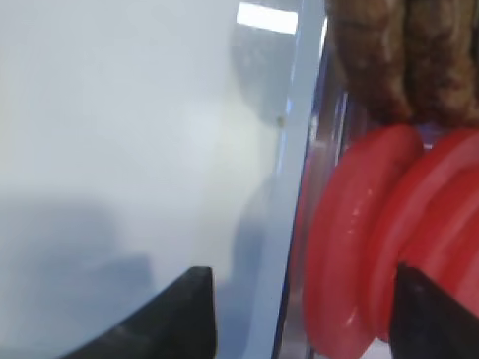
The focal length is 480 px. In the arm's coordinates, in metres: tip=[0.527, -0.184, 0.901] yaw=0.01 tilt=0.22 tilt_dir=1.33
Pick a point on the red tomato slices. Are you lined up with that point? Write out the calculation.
Red tomato slices: pixel (451, 240)
Spot straight below the gripper: (300, 275)
Offset right in the image ≈ 0.046 m
Offset up in the image ≈ 0.010 m
Image right, in the arm's axes = (cos(yaw), sin(yaw)) = (cos(0.01), sin(0.01)) = (1.000, 0.010)
Image up, in the arm's axes = (-sin(yaw), cos(yaw)) = (-0.010, 1.000)
Move = offset right × image right + offset up × image up = 0.046 × (1.000, 0.010) + 0.010 × (-0.010, 1.000) = (0.046, 0.010) m
New position = tip + move = (0.527, -0.184) + (0.046, 0.010) = (0.573, -0.174) m
Distance to move = √(0.046² + 0.010²) = 0.047 m
Lined up (within 0.02 m)? 0.047 ≥ 0.02, so no
